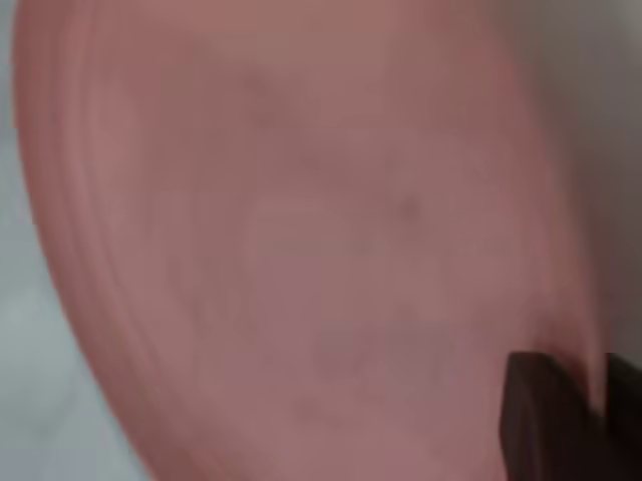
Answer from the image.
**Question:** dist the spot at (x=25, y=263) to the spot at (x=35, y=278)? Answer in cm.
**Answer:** 1.3 cm.

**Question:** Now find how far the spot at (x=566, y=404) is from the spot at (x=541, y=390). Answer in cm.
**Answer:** 0.5 cm.

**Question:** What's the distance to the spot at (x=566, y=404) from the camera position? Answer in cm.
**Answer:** 10.3 cm.

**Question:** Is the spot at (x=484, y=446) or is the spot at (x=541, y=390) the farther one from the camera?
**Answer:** The spot at (x=484, y=446).

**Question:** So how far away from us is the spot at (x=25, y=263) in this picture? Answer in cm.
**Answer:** 33.1 cm.

